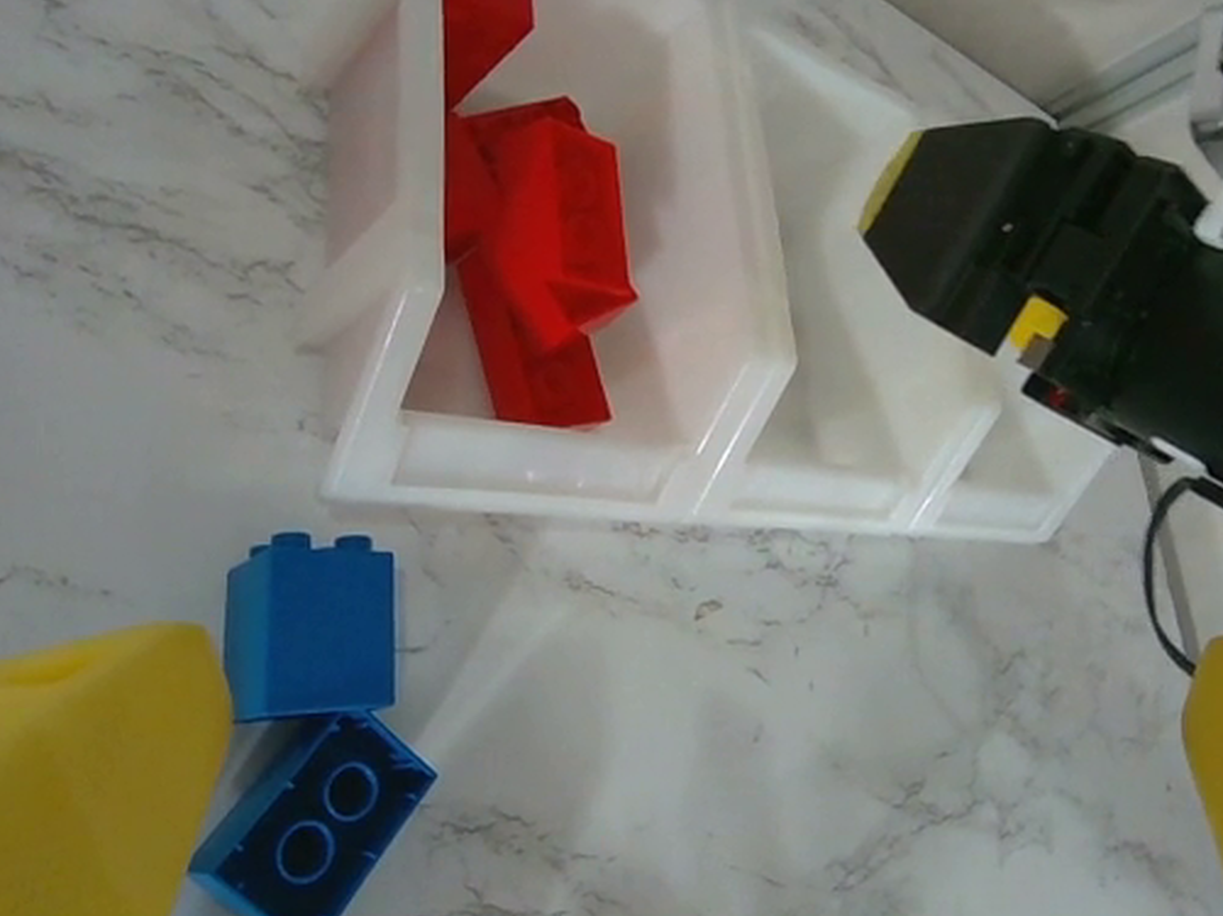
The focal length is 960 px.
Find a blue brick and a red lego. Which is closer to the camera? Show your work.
Blue brick: pixel (311, 831), depth ≈ 22.2 cm
Red lego: pixel (489, 13), depth ≈ 28.2 cm
Comparison: 22.2 < 28.2
Answer: blue brick
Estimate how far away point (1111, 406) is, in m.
0.256
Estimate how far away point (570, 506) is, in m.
0.287
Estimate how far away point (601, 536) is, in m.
0.331
